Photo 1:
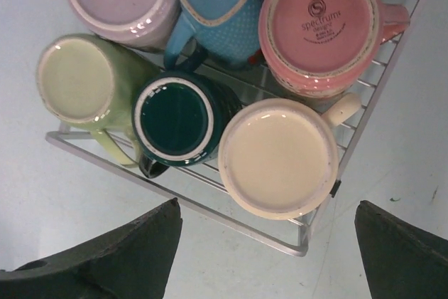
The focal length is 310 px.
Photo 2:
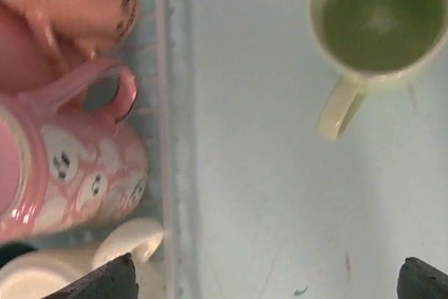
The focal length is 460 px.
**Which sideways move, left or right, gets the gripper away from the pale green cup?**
left

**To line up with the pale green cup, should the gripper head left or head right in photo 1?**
left

